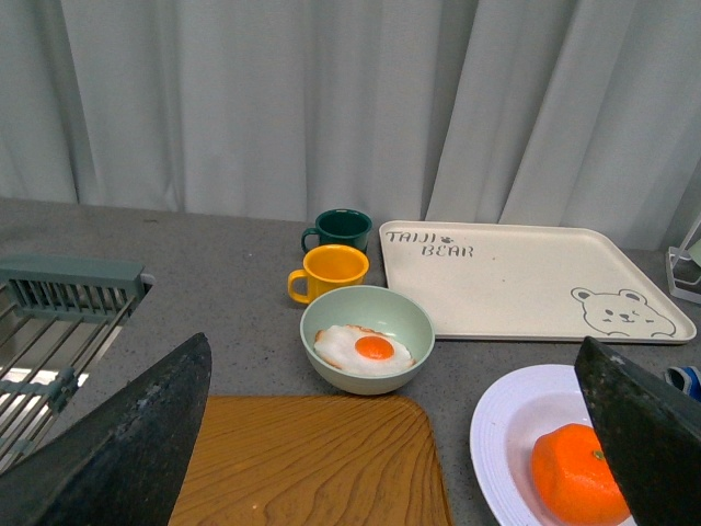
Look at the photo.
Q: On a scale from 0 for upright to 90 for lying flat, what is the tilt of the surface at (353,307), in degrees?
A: 26
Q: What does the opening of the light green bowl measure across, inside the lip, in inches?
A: 5
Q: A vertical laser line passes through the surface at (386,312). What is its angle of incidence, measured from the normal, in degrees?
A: 62
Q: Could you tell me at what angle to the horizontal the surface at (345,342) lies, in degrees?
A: 6
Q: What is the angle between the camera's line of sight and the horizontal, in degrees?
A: 32
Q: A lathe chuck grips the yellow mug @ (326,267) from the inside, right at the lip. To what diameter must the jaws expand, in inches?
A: 3
